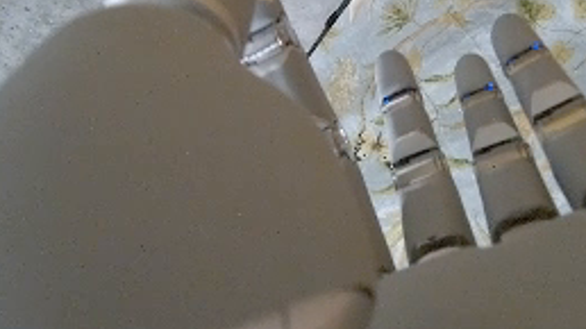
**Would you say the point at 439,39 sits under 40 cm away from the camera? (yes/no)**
No.

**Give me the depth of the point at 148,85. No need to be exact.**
6 cm.

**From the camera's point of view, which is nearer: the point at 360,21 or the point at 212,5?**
The point at 212,5.

